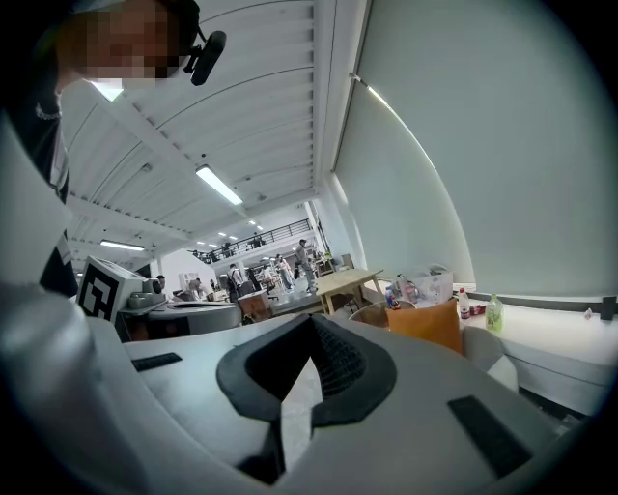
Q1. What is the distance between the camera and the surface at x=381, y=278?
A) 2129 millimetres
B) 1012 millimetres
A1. A

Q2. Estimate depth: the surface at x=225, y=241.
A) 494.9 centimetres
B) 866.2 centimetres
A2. A

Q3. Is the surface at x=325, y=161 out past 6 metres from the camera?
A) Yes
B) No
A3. B

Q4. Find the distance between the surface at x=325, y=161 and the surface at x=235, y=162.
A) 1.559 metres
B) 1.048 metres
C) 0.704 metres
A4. A

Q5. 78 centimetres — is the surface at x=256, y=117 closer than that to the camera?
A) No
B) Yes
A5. A

